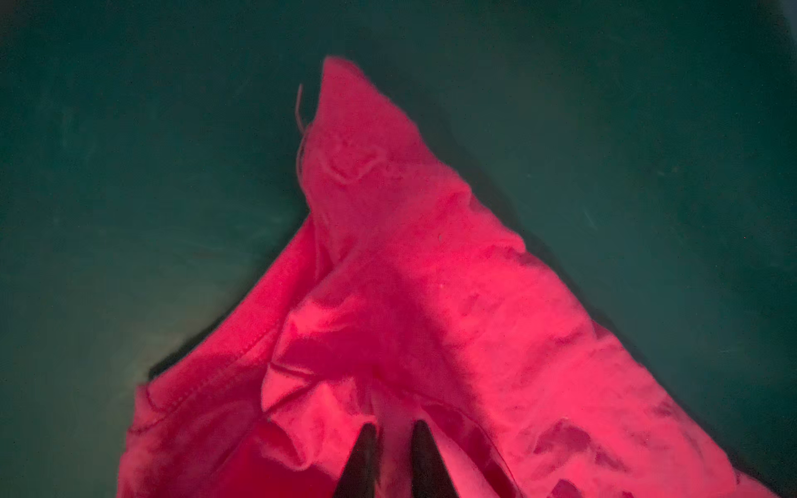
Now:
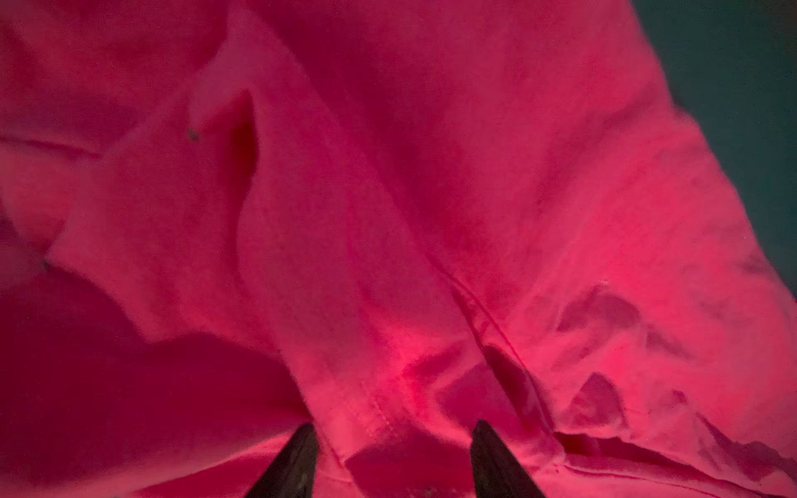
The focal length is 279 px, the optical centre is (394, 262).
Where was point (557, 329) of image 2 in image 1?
[534, 451]
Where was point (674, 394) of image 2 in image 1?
[623, 494]
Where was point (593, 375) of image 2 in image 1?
[560, 481]
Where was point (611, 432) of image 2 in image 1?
out of view
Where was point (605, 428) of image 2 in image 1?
out of view
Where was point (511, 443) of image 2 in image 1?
out of view
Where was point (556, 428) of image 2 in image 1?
out of view
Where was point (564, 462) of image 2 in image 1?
out of view
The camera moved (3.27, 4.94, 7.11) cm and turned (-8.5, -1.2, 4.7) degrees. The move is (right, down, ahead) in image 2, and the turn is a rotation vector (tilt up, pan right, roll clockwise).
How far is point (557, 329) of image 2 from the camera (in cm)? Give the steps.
Match in image 1: (534, 451)
Lens distortion: small, but non-square pixels can throw off triangulation
Depth ~ 11.9 cm
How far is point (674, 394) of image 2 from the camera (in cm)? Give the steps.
Match in image 1: (623, 494)
Lens distortion: small, but non-square pixels can throw off triangulation
Depth ~ 16.6 cm
